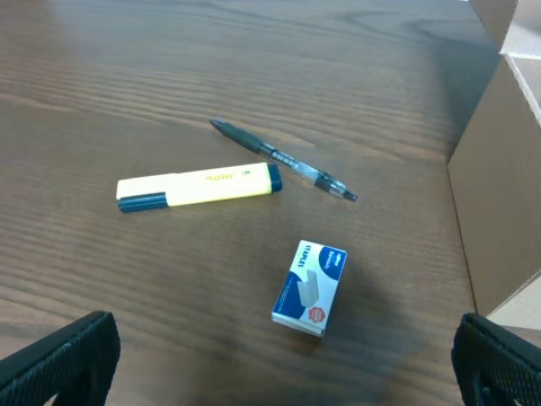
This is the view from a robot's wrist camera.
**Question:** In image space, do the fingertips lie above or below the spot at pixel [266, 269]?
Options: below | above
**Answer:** below

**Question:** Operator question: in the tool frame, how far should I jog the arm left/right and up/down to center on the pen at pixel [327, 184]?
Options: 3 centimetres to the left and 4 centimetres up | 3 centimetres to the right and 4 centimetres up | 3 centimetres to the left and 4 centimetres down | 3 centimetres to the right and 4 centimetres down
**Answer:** 3 centimetres to the right and 4 centimetres down

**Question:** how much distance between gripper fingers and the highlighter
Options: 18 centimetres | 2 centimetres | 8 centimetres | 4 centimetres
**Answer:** 18 centimetres

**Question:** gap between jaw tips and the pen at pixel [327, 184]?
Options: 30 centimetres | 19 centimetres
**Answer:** 19 centimetres

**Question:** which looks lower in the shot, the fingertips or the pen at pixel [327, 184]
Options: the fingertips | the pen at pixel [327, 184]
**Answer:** the fingertips

